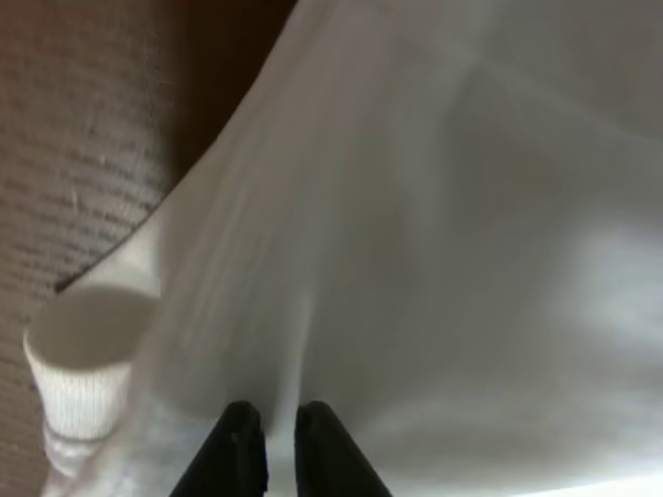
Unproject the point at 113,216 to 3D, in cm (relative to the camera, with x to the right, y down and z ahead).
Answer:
(-3.6, -0.5, 9.3)

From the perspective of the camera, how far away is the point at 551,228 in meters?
0.096

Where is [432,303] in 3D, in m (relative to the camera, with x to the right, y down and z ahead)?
(0.017, 0.009, 0.100)

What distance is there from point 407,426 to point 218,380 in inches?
1.42

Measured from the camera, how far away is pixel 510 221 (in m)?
0.095

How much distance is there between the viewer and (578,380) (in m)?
0.108

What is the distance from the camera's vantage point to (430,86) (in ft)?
0.280

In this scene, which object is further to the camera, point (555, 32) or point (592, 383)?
point (592, 383)

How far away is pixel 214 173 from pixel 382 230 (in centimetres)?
2.8

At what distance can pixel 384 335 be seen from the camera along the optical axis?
102 mm

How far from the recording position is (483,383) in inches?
4.21

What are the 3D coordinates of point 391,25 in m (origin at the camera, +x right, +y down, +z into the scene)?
(0.008, -0.031, 0.081)

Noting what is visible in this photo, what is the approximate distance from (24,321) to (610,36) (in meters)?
0.106

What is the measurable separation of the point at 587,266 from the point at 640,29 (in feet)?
0.121

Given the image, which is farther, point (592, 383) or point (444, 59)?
point (592, 383)

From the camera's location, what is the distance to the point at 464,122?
0.088 metres

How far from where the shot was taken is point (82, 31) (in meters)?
0.081

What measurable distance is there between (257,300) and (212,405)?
0.073 ft

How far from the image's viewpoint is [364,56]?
8.3cm
